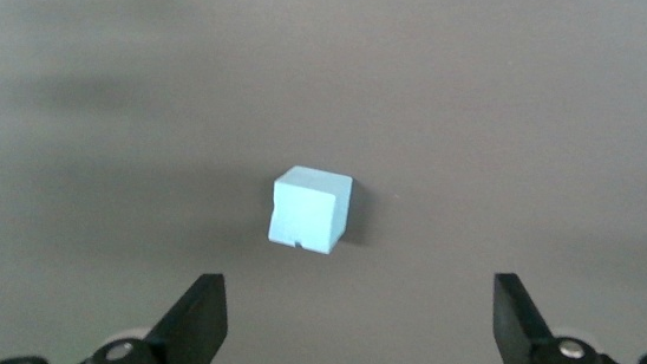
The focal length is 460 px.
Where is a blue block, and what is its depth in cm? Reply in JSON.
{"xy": [311, 197], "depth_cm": 41.8}
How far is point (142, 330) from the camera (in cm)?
54.6
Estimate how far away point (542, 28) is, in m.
0.422
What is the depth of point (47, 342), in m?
0.571
